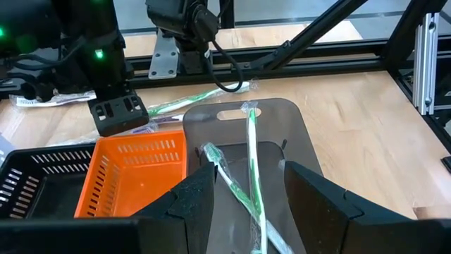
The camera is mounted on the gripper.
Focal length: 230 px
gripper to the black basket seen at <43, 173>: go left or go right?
Measured against the claw, the black basket seen at <43, 173> lies left.

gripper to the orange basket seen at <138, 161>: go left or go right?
Measured against the claw, the orange basket seen at <138, 161> lies left.

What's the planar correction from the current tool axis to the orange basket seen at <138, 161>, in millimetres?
To center the orange basket seen at <138, 161> on the tool axis, the gripper moves 133 millimetres to the left and 93 millimetres down.

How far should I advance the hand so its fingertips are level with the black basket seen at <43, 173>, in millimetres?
The forward distance from the fingertips along the gripper's axis to the black basket seen at <43, 173> is 170 millimetres.

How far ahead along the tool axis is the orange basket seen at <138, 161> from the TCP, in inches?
For the fingertips to be even with the orange basket seen at <138, 161>, the arm must advance 7.1 inches.

